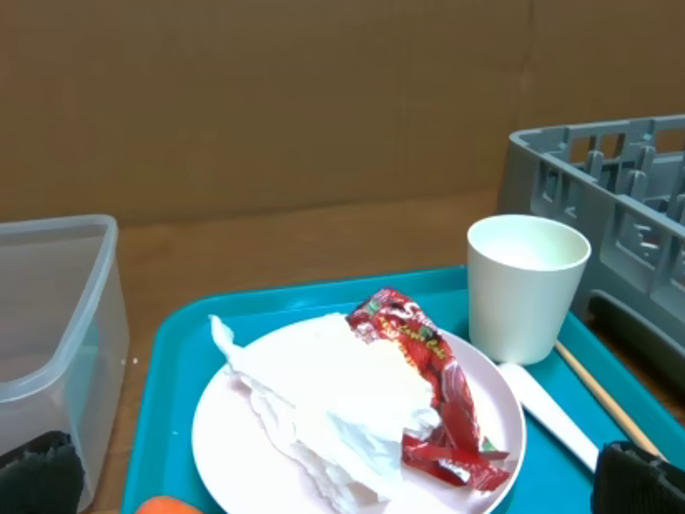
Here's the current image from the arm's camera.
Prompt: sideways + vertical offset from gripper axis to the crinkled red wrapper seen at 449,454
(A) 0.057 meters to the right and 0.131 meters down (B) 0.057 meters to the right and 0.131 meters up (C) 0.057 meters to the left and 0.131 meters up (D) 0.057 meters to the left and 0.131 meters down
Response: A

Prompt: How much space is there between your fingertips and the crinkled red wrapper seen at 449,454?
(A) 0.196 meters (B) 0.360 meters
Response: A

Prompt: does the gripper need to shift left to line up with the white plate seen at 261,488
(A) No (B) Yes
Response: B

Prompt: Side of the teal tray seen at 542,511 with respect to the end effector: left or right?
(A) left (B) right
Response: B

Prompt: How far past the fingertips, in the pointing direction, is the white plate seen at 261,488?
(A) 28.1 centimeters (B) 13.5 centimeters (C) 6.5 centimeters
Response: B

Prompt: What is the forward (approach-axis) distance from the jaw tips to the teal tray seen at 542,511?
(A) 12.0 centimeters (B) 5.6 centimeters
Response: A

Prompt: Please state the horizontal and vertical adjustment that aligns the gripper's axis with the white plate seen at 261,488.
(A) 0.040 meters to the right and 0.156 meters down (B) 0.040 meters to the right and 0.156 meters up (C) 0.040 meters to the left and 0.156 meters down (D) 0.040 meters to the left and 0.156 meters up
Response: C

